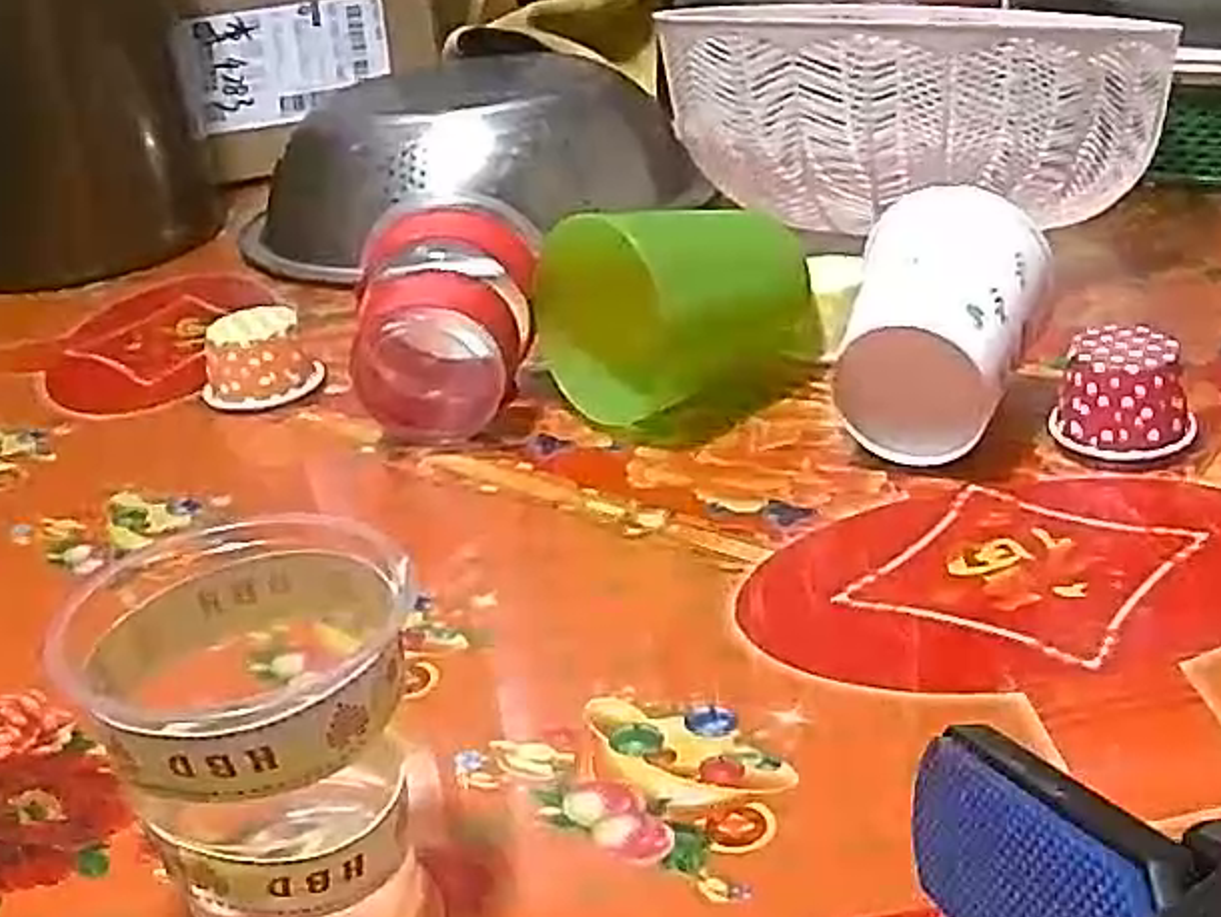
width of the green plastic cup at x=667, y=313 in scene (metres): 0.07
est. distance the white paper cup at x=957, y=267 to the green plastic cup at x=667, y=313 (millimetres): 95
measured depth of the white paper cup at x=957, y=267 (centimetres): 45
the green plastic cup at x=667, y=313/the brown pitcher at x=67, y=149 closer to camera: green plastic cup
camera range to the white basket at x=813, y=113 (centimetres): 58
